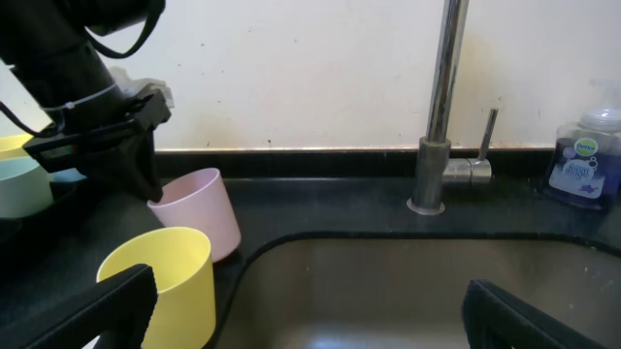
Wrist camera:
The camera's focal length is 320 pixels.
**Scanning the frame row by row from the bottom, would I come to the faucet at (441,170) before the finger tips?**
No.

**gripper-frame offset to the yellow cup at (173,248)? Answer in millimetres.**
You'd move 120 mm to the left, 106 mm down and 139 mm forward.

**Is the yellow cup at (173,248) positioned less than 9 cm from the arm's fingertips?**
No

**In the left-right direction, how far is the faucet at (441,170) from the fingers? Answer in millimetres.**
161 mm to the right, more or less.

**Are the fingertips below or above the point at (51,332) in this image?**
In the image, the fingertips are above the point at (51,332).

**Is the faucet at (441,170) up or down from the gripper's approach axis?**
To aim directly at the faucet at (441,170), the end effector must shift, in its own frame, down.

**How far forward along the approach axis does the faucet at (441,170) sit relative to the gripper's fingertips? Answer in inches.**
11.5 in more.

